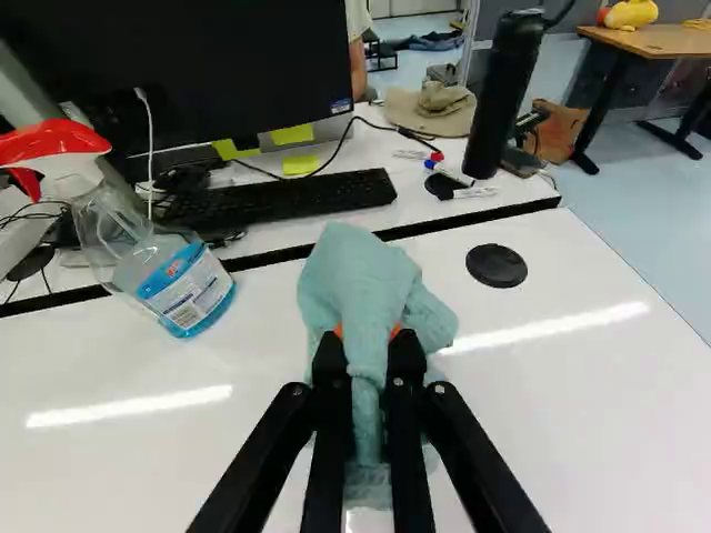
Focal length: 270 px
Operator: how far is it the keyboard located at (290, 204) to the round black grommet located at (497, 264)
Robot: 37.6 centimeters
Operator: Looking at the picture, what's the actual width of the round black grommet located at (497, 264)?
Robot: 9.2 centimeters
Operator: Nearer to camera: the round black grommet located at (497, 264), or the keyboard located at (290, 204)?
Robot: the round black grommet
